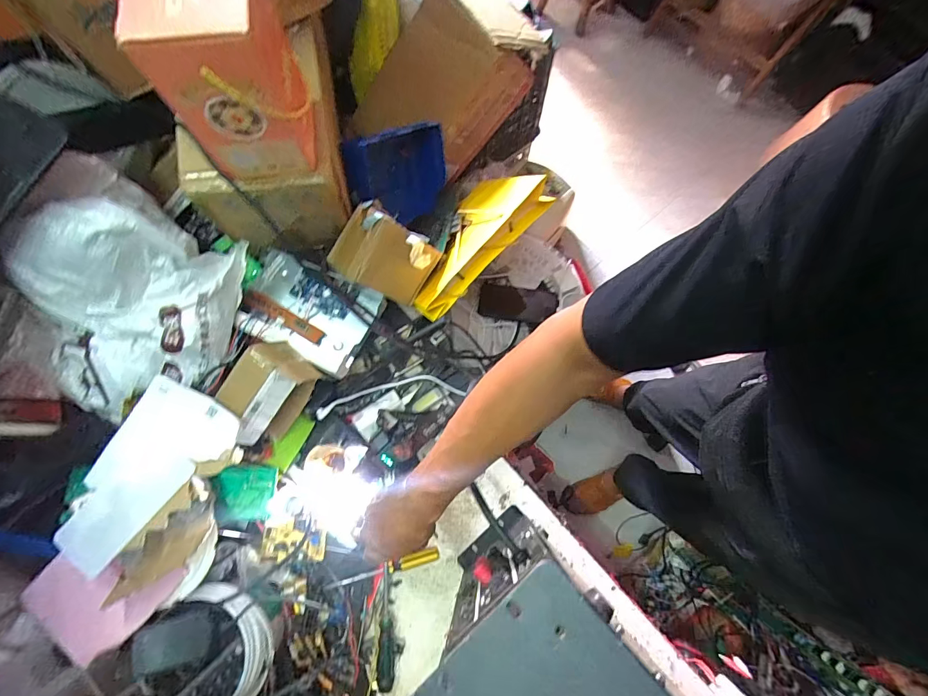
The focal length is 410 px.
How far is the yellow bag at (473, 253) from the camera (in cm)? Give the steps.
Endpoints: (546, 175), (415, 309)
Actual size ≈ 32.6 cm
Size in pixels = √((546 - 415)² + (309 - 175)²) = 187 px
Depth = focal length · actual size / size in pixels = 410 · 32.6 / 187 = 71.5 cm
